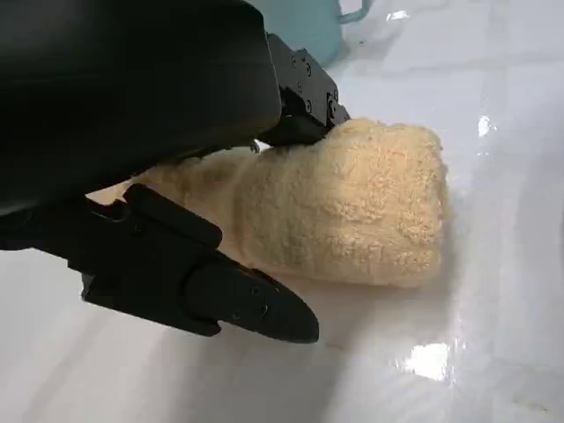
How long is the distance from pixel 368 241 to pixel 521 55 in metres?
0.180

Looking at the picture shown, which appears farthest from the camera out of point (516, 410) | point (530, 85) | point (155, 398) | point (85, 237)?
point (530, 85)

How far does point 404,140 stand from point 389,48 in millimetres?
189

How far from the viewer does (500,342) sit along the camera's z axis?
115 millimetres

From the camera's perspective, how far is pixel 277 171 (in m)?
0.127

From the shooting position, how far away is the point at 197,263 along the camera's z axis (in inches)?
3.50

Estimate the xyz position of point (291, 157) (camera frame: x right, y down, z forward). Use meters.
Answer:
(0.002, -0.021, 0.128)

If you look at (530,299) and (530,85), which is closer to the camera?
(530,299)

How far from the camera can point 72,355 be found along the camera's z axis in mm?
187

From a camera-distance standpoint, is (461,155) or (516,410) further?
(461,155)

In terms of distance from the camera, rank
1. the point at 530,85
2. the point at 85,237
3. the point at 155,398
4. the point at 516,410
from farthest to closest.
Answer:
the point at 530,85 > the point at 155,398 > the point at 516,410 > the point at 85,237

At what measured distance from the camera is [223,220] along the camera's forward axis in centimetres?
13.2

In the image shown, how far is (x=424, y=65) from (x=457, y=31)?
0.144 feet

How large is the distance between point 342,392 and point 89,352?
13.9 cm

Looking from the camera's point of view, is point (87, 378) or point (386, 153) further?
point (87, 378)

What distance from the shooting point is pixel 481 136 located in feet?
0.582

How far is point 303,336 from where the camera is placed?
0.110m

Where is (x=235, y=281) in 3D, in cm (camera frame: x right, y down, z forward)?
(-1.4, 1.9, 9.3)

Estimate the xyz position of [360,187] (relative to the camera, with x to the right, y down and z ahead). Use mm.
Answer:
(25, -9, 116)

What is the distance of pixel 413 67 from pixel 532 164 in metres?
0.120

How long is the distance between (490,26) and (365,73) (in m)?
0.089

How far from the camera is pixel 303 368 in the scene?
0.135 metres

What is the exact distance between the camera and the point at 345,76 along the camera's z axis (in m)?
0.269
